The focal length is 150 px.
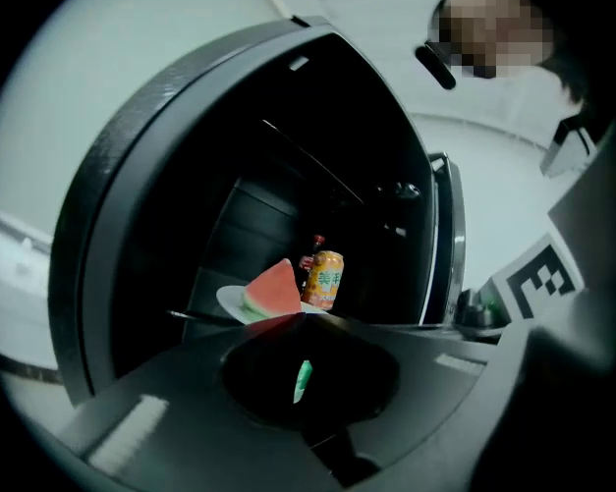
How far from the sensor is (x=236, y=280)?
31.2 centimetres

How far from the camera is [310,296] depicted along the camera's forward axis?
10.58 inches

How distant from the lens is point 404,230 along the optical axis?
25.9cm

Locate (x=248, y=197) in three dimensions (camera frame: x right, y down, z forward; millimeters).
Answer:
(-144, -115, 332)

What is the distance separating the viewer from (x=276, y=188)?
37.2 cm

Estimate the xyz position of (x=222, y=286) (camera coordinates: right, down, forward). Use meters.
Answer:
(-0.185, 0.089, 0.292)

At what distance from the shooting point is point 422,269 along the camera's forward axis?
0.706 ft

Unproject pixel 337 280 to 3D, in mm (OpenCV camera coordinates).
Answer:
(56, 65, 275)

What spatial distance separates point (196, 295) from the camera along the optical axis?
0.265m

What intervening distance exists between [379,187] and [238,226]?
324 mm

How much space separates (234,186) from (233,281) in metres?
0.219

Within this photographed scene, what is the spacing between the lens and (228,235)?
307 mm

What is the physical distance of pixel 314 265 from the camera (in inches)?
11.34

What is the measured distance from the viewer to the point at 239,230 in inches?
12.63
